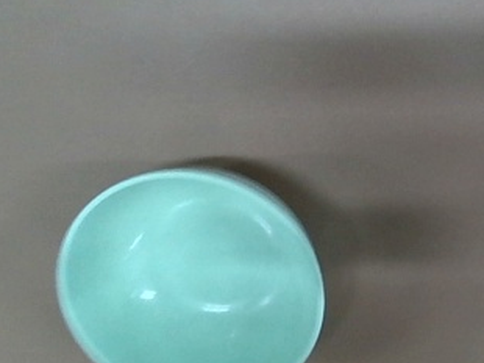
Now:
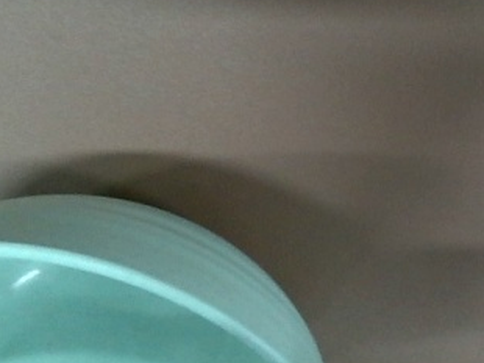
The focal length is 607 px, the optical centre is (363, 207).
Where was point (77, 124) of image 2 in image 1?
[192, 144]
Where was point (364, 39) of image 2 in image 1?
[327, 99]
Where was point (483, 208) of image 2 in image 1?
[391, 182]
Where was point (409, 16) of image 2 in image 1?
[346, 88]
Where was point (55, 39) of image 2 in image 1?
[186, 104]
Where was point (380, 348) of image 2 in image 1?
[345, 268]
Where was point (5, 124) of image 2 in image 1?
[158, 145]
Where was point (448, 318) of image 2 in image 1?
[380, 248]
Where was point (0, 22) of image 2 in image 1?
[163, 97]
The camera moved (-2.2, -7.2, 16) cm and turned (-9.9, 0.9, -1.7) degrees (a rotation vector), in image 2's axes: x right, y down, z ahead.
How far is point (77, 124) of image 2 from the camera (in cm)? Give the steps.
In image 1: (192, 144)
Lens distortion: small
Without the rotation = (192, 144) rotated by (9.9, -0.9, 1.7) degrees = (179, 29)
Shift in x = 179 - 77 = 102 px
Pixels from centre = 179 - 363 = -184 px
Depth = (focal length * move right - pixels from centre * move ahead) / shift = (607 * (-2.2) - (-184) * 16) / 102 = (-1335.4 - (-2944)) / 102 = 1608.6 / 102 = 15.8 cm
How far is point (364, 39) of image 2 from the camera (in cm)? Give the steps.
In image 1: (327, 99)
Lens distortion: small
Without the rotation = (327, 99) rotated by (9.9, -0.9, 1.7) degrees = (320, -15)
Shift in y = -15 - 39 = -54 px
Pixels from centre = -15 - 207 = -222 px
Depth = (focal length * move down - pixels from centre * move ahead) / shift = (607 * (-7.2) - (-222) * 16) / (-54) = (-4370.4 - (-3552)) / (-54) = -818.4 / (-54) = 15.2 cm
